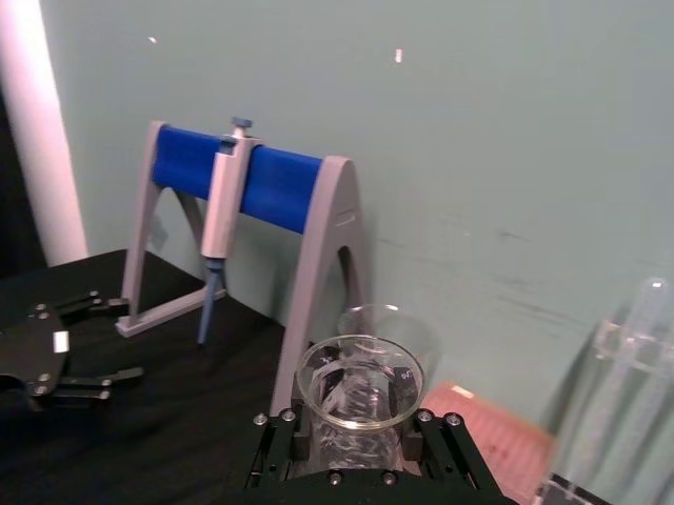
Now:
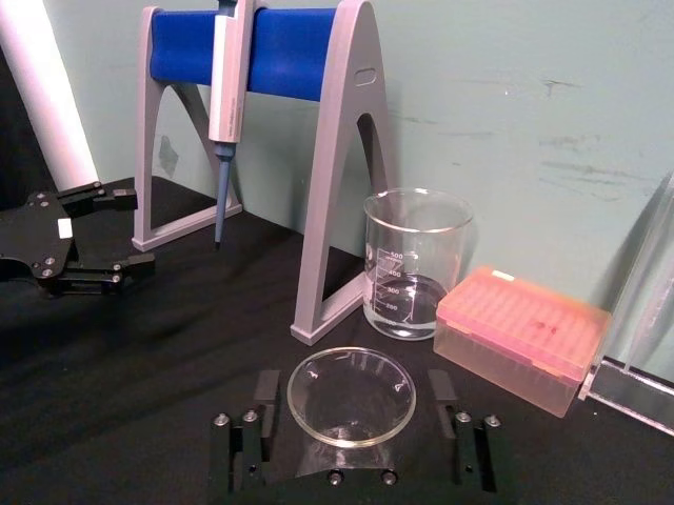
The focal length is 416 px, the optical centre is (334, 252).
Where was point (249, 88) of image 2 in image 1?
[241, 210]
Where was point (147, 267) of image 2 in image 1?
[135, 381]
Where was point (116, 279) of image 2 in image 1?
[105, 395]
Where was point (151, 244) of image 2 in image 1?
[135, 330]
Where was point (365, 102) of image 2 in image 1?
[345, 238]
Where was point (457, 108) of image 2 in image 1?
[425, 240]
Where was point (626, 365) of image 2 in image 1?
[571, 487]
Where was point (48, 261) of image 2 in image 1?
[43, 377]
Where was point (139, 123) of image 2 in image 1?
[136, 220]
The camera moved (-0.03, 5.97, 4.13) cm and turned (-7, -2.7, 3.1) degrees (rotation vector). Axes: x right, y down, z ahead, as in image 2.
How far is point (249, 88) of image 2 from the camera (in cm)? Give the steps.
In image 1: (241, 210)
Lens distortion: small
With the camera's turn undone = (241, 210) rotated by (7, 2.7, -3.1) degrees = (256, 163)
Shift in y = 163 - 88 = 75 px
Pixels from centre = 163 - 252 = -89 px
Depth = (focal length * move down - pixels from centre * move ahead) / shift = (416 * 5.97 - (-89) * 4.13) / 75 = (2483.52 - (-367.57)) / 75 = 2851.09 / 75 = 38.0 cm
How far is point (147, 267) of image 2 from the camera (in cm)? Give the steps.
In image 1: (135, 381)
Lens distortion: small
With the camera's turn undone = (135, 381) rotated by (7, 2.7, -3.1) degrees = (170, 334)
Shift in y = 334 - 267 = 67 px
Pixels from centre = 334 - 252 = 82 px
Depth = (focal length * move down - pixels from centre * move ahead) / shift = (416 * 5.97 - 82 * 4.13) / 67 = (2483.52 - 338.66) / 67 = 2144.86 / 67 = 32.0 cm
